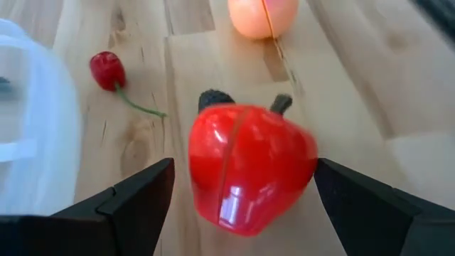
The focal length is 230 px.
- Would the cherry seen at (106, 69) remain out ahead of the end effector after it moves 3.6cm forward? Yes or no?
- yes
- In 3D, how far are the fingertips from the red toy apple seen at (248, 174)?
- around 2.9cm
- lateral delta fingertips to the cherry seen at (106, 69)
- 9.0cm to the left
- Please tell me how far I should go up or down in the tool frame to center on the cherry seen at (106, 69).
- 4.2cm up
